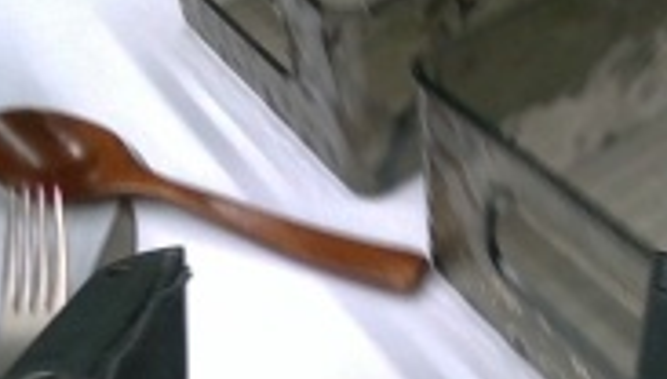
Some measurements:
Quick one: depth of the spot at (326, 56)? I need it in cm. That's 23.9 cm.
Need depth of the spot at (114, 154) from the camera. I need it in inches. I'd say 11.5 in.
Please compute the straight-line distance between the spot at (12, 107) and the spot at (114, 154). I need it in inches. Just about 3.2 in.
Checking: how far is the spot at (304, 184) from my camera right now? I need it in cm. Around 28.6 cm.
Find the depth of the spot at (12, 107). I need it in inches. Roughly 13.5 in from the viewpoint.
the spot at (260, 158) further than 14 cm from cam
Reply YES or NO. YES
